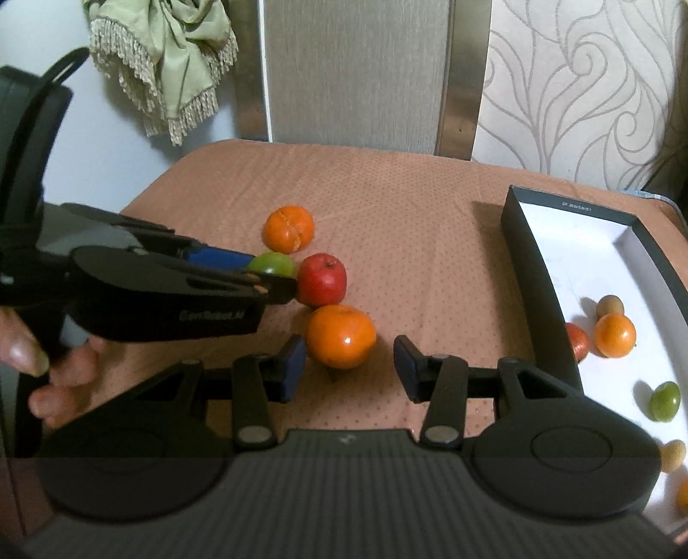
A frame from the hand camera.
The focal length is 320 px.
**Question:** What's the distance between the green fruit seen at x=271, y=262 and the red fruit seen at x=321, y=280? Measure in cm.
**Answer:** 3.9 centimetres

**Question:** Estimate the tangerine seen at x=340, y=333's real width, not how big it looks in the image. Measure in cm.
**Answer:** 3.6 centimetres

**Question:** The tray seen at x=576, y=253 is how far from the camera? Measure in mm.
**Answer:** 255 millimetres

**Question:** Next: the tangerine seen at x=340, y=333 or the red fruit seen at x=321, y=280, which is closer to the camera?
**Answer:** the tangerine

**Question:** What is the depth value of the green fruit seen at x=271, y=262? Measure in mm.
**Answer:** 208 millimetres

